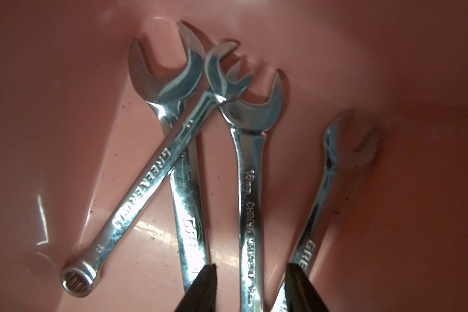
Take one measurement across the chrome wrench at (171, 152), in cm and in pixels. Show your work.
Physical size ≈ 13.9 cm
Opposite edges: (76, 296), (224, 75)
Apparent size = sqrt((224 - 76)^2 + (296 - 75)^2) = 266 px
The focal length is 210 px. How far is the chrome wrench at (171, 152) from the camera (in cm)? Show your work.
Distance = focal length * physical size / apparent size = 210 * 13.9 / 266 = 11.0 cm
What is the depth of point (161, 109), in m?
0.101
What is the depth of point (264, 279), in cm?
12.5
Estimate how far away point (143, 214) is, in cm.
11.6
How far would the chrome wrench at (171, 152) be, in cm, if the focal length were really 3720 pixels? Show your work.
Distance = focal length * physical size / apparent size = 3720 * 13.9 / 266 = 194.4 cm
